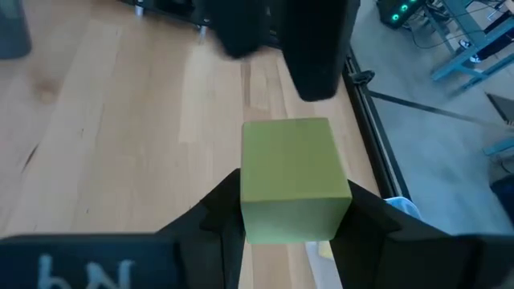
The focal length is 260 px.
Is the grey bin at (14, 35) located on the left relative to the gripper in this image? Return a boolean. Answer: true
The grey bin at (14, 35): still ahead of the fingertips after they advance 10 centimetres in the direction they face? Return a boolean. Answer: true
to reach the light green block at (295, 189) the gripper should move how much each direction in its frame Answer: 0.0 centimetres to the right, then 1.9 centimetres up, then 3.2 centimetres back
